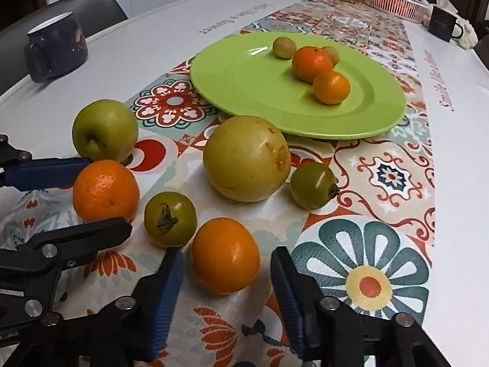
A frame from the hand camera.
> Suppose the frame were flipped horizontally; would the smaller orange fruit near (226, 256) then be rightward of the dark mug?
no
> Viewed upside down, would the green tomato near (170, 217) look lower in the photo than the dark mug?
no
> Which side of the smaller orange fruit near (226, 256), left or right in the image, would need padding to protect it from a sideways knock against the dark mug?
left
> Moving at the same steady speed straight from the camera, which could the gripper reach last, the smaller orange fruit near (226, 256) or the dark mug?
the dark mug
